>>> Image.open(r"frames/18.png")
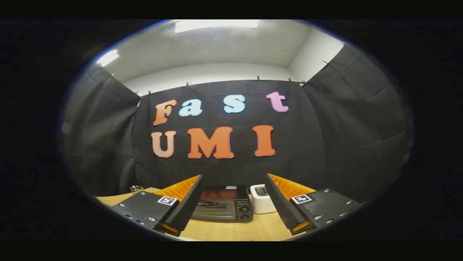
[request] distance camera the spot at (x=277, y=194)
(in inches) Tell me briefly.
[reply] 3.3 inches or so.
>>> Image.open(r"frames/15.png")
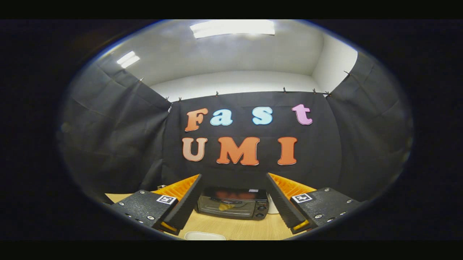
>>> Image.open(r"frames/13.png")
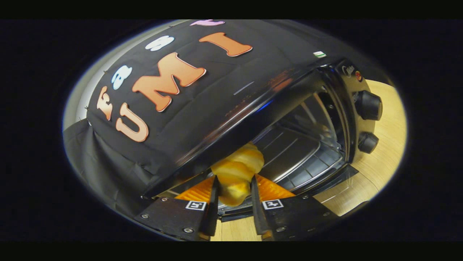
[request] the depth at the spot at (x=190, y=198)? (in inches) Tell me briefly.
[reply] About 3.5 inches from the camera.
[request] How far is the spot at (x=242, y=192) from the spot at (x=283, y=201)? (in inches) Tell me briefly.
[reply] Close to 2.2 inches.
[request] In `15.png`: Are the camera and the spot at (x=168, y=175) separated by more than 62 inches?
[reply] No.
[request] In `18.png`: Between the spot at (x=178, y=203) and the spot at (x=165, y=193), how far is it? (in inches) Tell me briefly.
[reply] 1.1 inches or so.
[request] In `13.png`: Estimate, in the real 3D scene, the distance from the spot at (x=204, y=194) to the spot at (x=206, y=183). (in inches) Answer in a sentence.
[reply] That's roughly 1.0 inches.
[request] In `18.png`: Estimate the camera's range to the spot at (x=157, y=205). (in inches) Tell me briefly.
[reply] 2.2 inches or so.
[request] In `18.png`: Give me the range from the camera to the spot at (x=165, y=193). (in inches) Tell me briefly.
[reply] About 3.5 inches from the camera.
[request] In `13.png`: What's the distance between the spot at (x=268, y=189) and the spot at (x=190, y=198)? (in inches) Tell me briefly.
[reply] 3.3 inches or so.
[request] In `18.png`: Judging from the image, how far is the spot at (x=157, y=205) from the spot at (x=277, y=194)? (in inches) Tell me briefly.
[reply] About 4.8 inches apart.
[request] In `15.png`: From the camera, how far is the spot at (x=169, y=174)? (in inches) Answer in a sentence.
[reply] The camera is 42.1 inches from the spot at (x=169, y=174).
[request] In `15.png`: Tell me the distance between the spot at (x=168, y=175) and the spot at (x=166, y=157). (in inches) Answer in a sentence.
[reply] They're about 9.2 inches apart.
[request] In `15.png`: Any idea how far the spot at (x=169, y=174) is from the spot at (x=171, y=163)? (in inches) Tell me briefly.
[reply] Around 5.9 inches, point to point.
